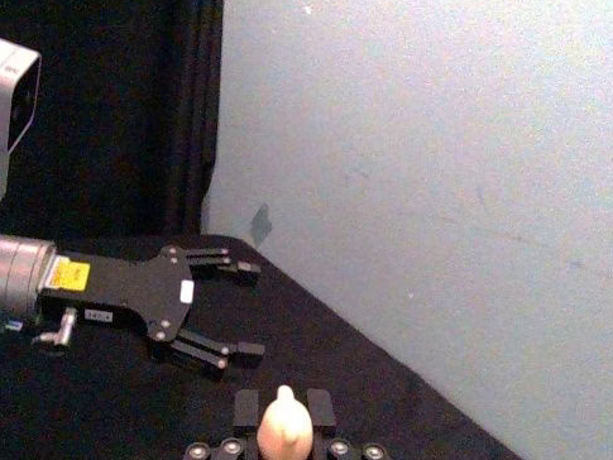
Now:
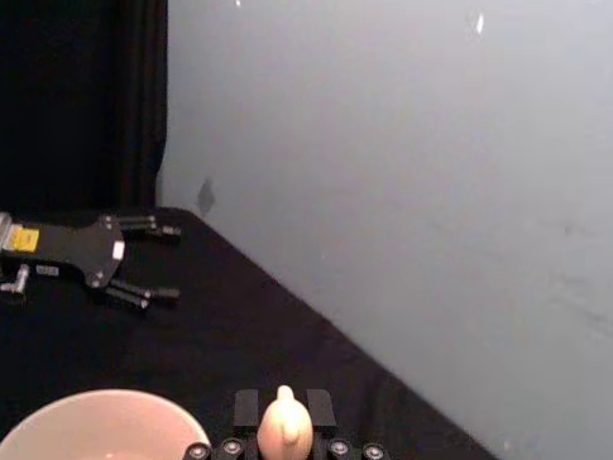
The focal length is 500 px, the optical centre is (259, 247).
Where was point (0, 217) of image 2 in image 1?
[43, 247]
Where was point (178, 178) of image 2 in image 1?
[228, 202]
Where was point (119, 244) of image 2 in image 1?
[187, 284]
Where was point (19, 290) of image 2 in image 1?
[63, 341]
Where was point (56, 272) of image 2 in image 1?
[109, 318]
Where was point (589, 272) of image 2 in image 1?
out of view
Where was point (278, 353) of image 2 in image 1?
[366, 417]
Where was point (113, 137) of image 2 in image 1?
[158, 156]
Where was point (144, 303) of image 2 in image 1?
[222, 363]
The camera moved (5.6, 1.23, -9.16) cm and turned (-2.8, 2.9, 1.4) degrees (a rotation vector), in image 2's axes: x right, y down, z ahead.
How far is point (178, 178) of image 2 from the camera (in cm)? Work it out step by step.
Match in image 1: (228, 202)
Lens distortion: small
Corrected for the turn = (228, 202) rotated by (2.8, -2.9, -1.4) degrees = (201, 178)
Parallax in x = 201 - 178 = 23 px
Pixels from centre = 201 - 259 = -58 px
Depth = (focal length · move right - pixels from centre · move ahead) / parallax = (500 · 5.6 - (-58) · (-9.16)) / 23 = (2800 - 531.28) / 23 = 2268.72 / 23 = 98.6 cm
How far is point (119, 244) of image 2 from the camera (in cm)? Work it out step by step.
Match in image 1: (187, 284)
Lens distortion: small
Corrected for the turn = (187, 284) rotated by (2.8, -2.9, -1.4) degrees = (162, 262)
Parallax in x = 162 - 119 = 43 px
Pixels from centre = 162 - 259 = -97 px
Depth = (focal length · move right - pixels from centre · move ahead) / parallax = (500 · 5.6 - (-97) · (-9.16)) / 43 = (2800 - 888.52) / 43 = 1911.48 / 43 = 44.5 cm
